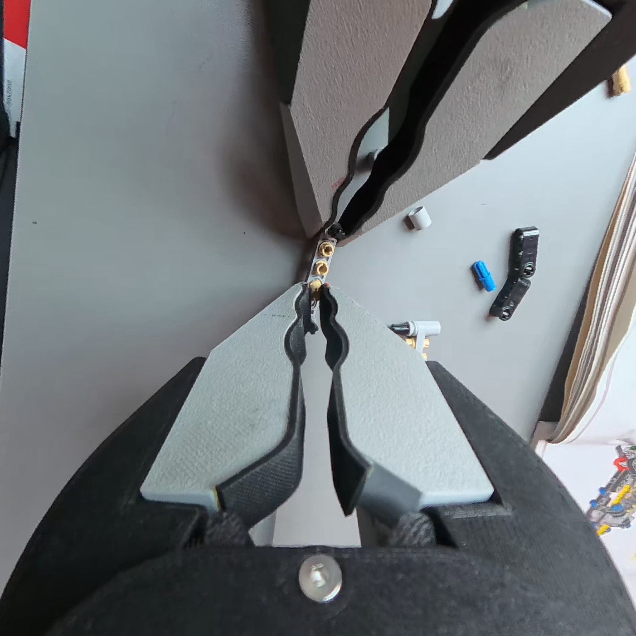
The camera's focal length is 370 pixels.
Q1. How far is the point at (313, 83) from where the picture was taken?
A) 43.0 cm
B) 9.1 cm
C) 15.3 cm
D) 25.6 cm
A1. B

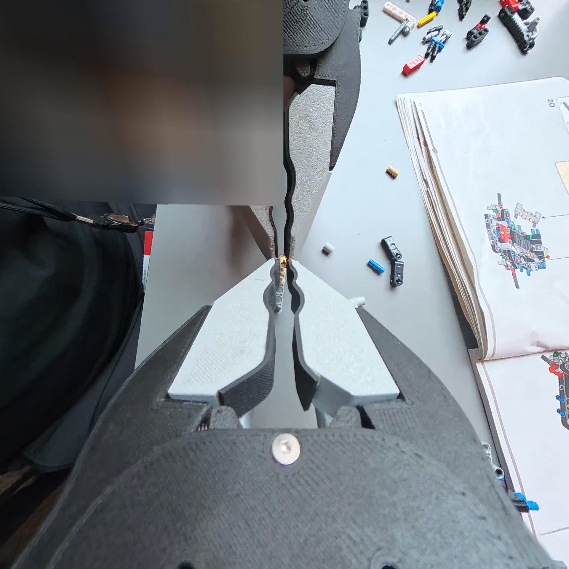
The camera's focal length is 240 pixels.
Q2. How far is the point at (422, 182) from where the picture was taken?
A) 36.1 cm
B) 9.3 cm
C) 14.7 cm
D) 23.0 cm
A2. D

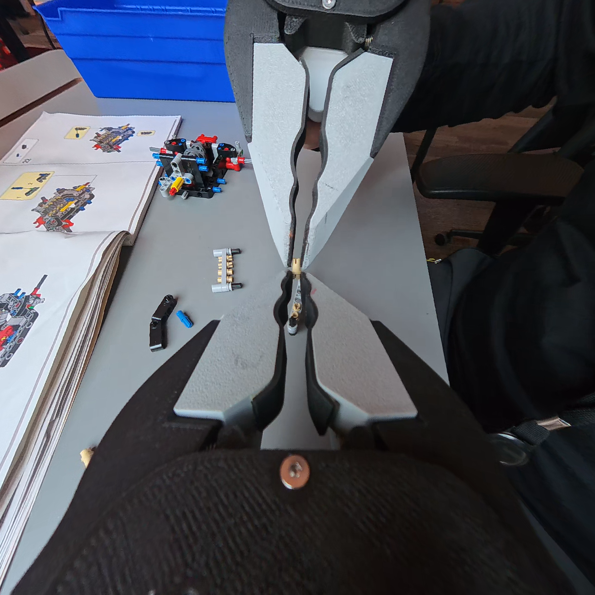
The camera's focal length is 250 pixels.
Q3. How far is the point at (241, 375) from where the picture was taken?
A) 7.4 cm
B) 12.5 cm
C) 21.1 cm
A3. A

